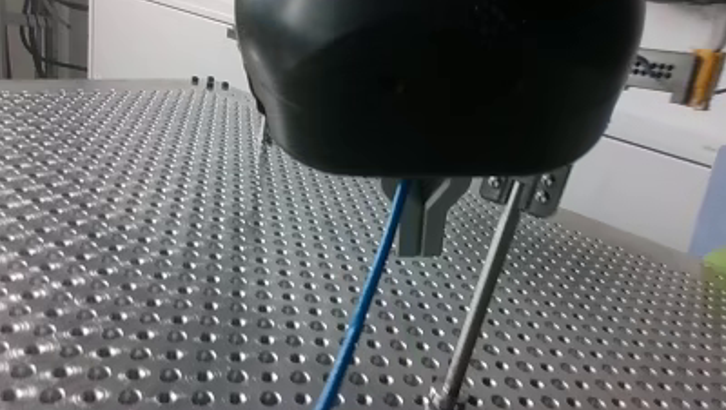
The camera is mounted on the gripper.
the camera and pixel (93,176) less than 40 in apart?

Yep.

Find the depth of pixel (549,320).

Roughly 14.0 in.

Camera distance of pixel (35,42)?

Roughly 81.9 in.

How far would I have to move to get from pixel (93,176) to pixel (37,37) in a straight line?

Roughly 79.2 in.

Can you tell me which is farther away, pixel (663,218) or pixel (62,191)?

Pixel (663,218).

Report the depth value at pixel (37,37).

Roughly 81.7 in.

